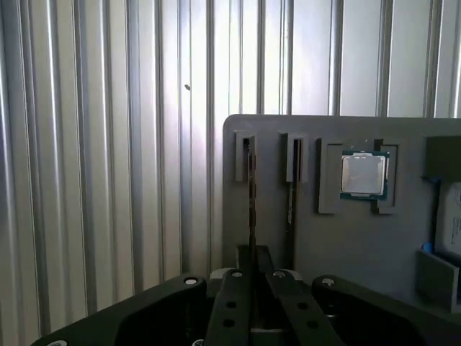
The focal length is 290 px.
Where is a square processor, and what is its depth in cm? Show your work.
Location: (364, 178)
Endpoints: (363, 199), (365, 151)
Apparent size = sqrt((365 - 363)^2 + (199 - 151)^2) = 48 px
Physical size: about 3.6 cm
Depth = focal length * physical size / apparent size = 290 * 3.6 / 48 = 21.8 cm
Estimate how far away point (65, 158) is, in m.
0.224
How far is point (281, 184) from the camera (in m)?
0.221
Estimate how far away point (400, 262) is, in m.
0.231
